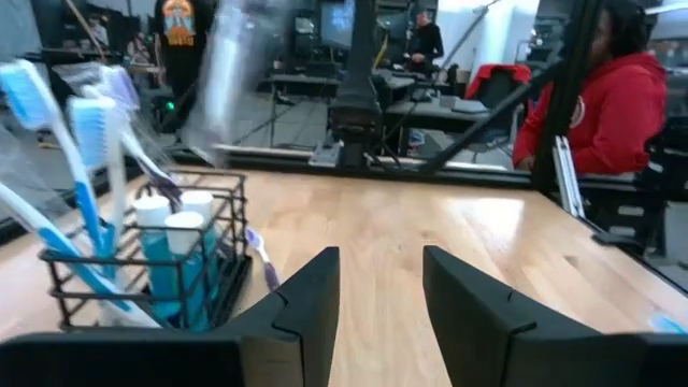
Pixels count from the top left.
**Question:** Along the approach axis only, how far from the fingertips to the blue-white toothbrush at 32,102?
**Answer:** 7.9 cm

**Question:** You're looking through the wrist camera. How would you move to aim straight at the blue-white toothbrush at 32,102?
**Answer:** 16.6 cm left; 4.1 cm up

**Question:** How far past the fingertips, in the pointing direction, is the purple-handled toothbrush at 256,245?
**Answer:** 25.6 cm

**Question:** Would you say the purple-handled toothbrush at 256,245 is left or right of the gripper?
**Answer:** left

